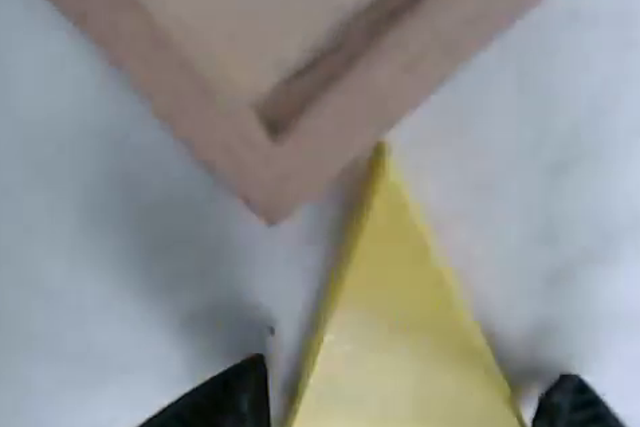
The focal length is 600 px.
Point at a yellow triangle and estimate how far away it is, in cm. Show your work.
Pixel: (404, 419)
Endpoints: (310, 351), (519, 422)
Size in pixels = sqrt((519 - 310)^2 + (422 - 351)^2) = 221 px
Real size: about 4.3 cm
Distance = focal length * real size / size in pixels = 600 * 4.3 / 221 = 11.7 cm
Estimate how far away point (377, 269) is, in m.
0.10
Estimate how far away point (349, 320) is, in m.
0.11
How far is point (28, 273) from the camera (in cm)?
11.2
